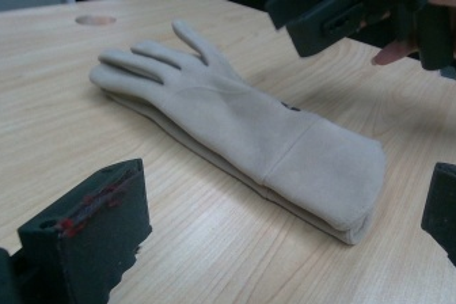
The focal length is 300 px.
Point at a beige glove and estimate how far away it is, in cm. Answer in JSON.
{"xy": [311, 164], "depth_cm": 18.2}
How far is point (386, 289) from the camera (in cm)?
14.7
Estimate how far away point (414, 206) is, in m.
0.19
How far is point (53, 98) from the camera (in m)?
0.24
